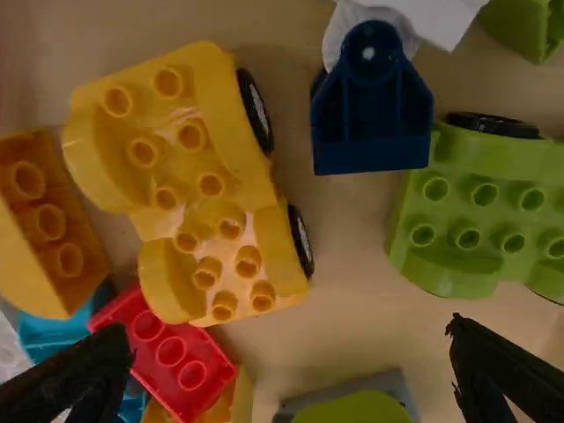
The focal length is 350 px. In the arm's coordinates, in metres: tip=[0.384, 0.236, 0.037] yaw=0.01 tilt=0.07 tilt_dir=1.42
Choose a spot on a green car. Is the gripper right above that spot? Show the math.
Green car: pixel (480, 216)
Spot straight below the gripper: (290, 282)
Offset right in the image ≈ 0.064 m
Offset up in the image ≈ 0.023 m
Image right, in the arm's axes = (cos(yaw), sin(yaw)) = (cos(0.01), sin(0.01)) = (1.000, 0.010)
Image up, in the arm's axes = (-sin(yaw), cos(yaw)) = (-0.010, 1.000)
Move = offset right · image right + offset up · image up = 0.064 · (1.000, 0.010) + 0.023 · (-0.010, 1.000) = (0.064, 0.024) m
Target = tip + move = (0.384, 0.236) + (0.064, 0.024) = (0.448, 0.260) m
Length of the move = √(0.064² + 0.024²) = 0.068 m
Lined up (within 0.02 m)? 0.068 ≥ 0.02, so no
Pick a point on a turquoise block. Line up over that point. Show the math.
Turquoise block: pixel (55, 333)
Spot straight below the gripper: (290, 282)
Offset right in the image ≈ -0.098 m
Offset up in the image ≈ -0.032 m
Image right, in the arm's axes = (cos(yaw), sin(yaw)) = (cos(0.01), sin(0.01)) = (1.000, 0.010)
Image up, in the arm's axes = (-sin(yaw), cos(yaw)) = (-0.010, 1.000)
Move = offset right · image right + offset up · image up = -0.098 · (1.000, 0.010) + (-0.032) · (-0.010, 1.000) = (-0.098, -0.033) m
Target = tip + move = (0.384, 0.236) + (-0.098, -0.033) = (0.286, 0.203) m
Length of the move = √((-0.098)² + (-0.033)²) = 0.103 m
Already lined up (within 0.02 m)? 0.103 ≥ 0.02, so no
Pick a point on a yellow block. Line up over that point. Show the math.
Yellow block: pixel (240, 401)
Spot straight below the gripper: (290, 282)
Offset right in the image ≈ -0.024 m
Offset up in the image ≈ -0.073 m
Image right, in the arm's axes = (cos(yaw), sin(yaw)) = (cos(0.01), sin(0.01)) = (1.000, 0.010)
Image up, in the arm's axes = (-sin(yaw), cos(yaw)) = (-0.010, 1.000)
Move = offset right · image right + offset up · image up = -0.024 · (1.000, 0.010) + (-0.073) · (-0.010, 1.000) = (-0.023, -0.073) m
Target = tip + move = (0.384, 0.236) + (-0.023, -0.073) = (0.361, 0.163) m
Length of the move = √((-0.023)² + (-0.073)²) = 0.077 m
Already lined up (within 0.02 m)? 0.077 ≥ 0.02, so no
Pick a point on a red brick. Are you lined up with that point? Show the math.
Red brick: pixel (181, 363)
Spot straight below the gripper: (290, 282)
Offset right in the image ≈ -0.049 m
Offset up in the image ≈ -0.051 m
Image right, in the arm's axes = (cos(yaw), sin(yaw)) = (cos(0.01), sin(0.01)) = (1.000, 0.010)
Image up, in the arm's axes = (-sin(yaw), cos(yaw)) = (-0.010, 1.000)
Move = offset right · image right + offset up · image up = -0.049 · (1.000, 0.010) + (-0.051) · (-0.010, 1.000) = (-0.048, -0.051) m
Target = tip + move = (0.384, 0.236) + (-0.048, -0.051) = (0.336, 0.185) m
Length of the move = √((-0.048)² + (-0.051)²) = 0.070 m
Lined up (within 0.02 m)? 0.070 ≥ 0.02, so no
